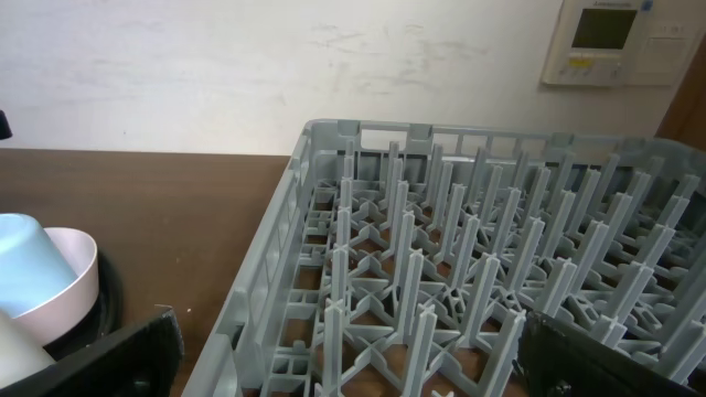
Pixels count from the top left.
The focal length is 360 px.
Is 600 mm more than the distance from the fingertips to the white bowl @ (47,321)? Yes.
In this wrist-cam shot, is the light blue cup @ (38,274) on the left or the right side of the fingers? Left.
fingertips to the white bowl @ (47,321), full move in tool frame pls Left by 223 mm, down by 121 mm, forward by 126 mm.
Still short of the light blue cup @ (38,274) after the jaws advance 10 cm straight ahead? Yes.
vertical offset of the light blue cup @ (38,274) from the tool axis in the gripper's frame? Down by 89 mm.
